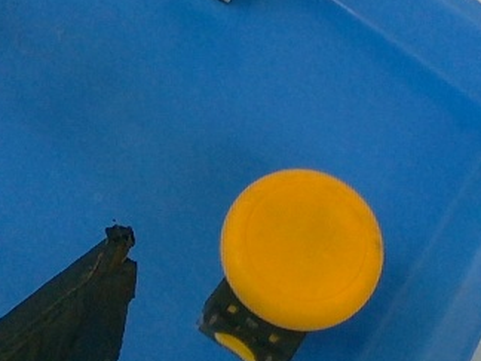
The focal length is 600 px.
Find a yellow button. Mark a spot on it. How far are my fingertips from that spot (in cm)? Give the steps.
Where the fingertips would meet: at (373, 258), depth ≈ 10.1 cm
Yellow button: at (299, 260), depth ≈ 13.5 cm
Forward = object depth - fingertip depth = 13.5 - 10.1 = 3.4 cm
Right of the fingertips ≈ -1.4 cm
Down from the fingertips ≈ 0.8 cm
Distance = sqrt(forward^2 + right^2 + down^2) = sqrt(3.4^2 + (-1.4)^2 + 0.8^2) = 3.8 cm
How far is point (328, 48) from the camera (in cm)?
27.2
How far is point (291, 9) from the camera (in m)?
0.277
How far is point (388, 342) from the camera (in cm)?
19.7
